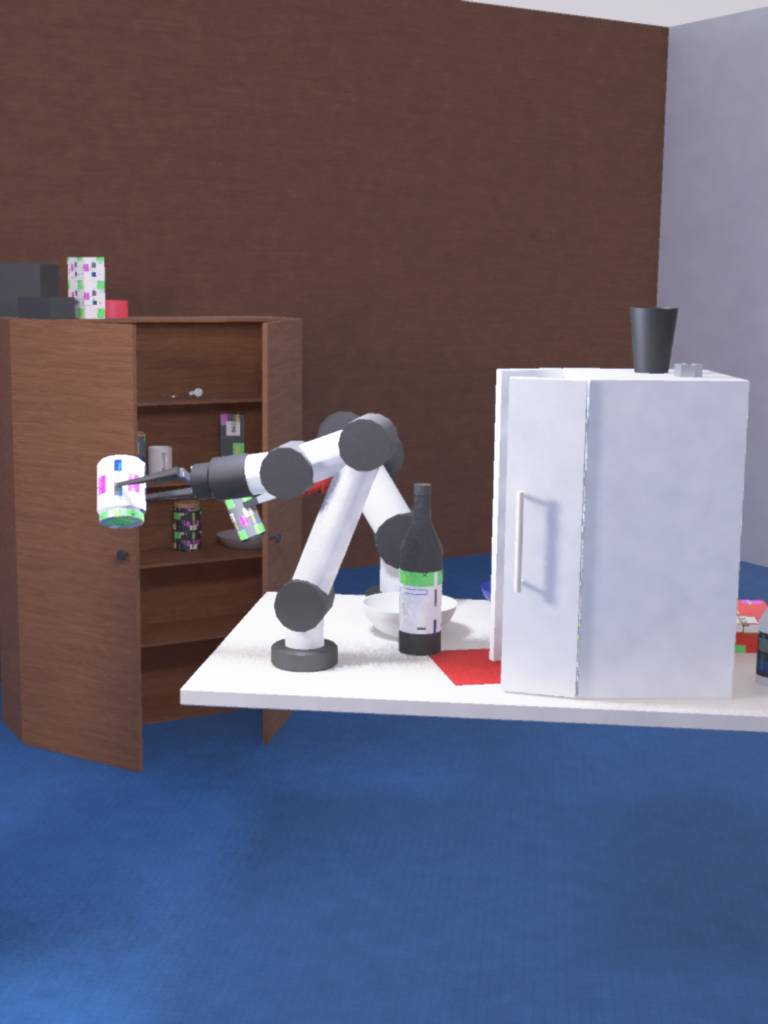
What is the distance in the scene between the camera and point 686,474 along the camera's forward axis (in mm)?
2213

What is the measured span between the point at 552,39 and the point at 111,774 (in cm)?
425.2

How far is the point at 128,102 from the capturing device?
5.547 meters

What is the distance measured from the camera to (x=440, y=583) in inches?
98.65

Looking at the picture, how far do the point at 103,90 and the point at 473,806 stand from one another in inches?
131.51

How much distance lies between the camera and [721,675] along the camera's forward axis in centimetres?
227.0

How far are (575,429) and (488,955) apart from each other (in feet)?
3.764

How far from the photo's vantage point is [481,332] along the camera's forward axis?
654.2cm

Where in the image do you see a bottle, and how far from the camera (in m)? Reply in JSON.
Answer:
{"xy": [420, 581], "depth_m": 2.483}

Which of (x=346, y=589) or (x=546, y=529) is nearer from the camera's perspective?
(x=546, y=529)

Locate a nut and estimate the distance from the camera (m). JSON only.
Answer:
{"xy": [688, 370], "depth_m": 2.258}

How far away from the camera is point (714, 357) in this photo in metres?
6.719

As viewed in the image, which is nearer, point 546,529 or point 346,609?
point 546,529

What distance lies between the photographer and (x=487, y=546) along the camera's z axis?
6.742 m

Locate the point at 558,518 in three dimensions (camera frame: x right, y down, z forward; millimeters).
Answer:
(274, 10, 2224)

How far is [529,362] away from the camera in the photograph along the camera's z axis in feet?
21.996

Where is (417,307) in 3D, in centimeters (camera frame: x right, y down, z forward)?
(15.0, -91.7, 634.9)

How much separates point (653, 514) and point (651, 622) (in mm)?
174

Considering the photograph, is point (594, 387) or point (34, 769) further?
point (34, 769)
